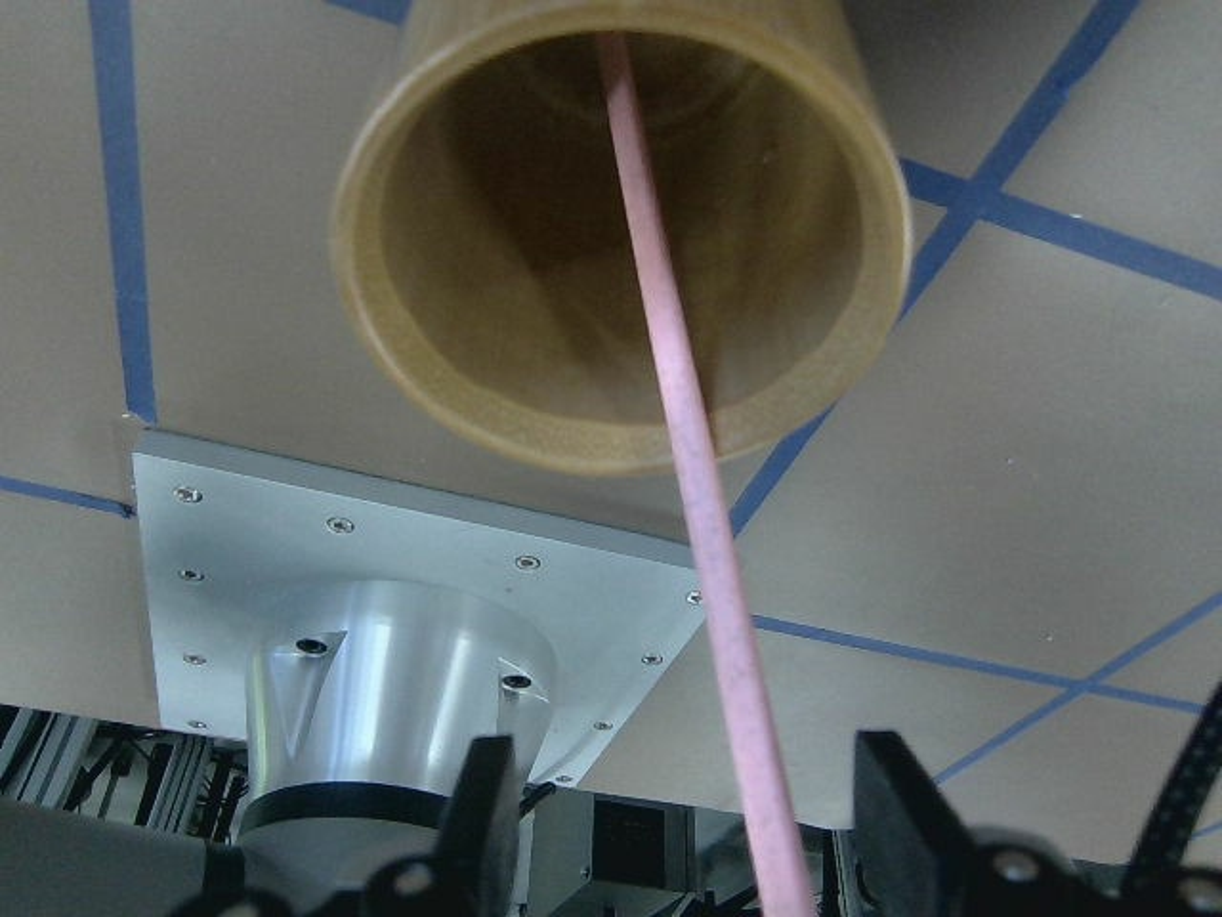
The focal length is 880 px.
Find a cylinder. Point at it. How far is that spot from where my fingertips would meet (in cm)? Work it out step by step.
Where the fingertips would meet: pixel (682, 784), depth ≈ 16.0 cm
Cylinder: pixel (482, 256), depth ≈ 16.8 cm
Forward = object depth - fingertip depth = 16.8 - 16.0 = 0.8 cm
Right of the fingertips ≈ -3.8 cm
Down from the fingertips ≈ -9.7 cm
Distance = √(forward² + right² + down²) = √(0.8² + (-3.8)² + (-9.7)²) = 10.4 cm
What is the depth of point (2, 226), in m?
0.270
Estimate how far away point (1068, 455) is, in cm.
34.0
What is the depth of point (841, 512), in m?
0.368
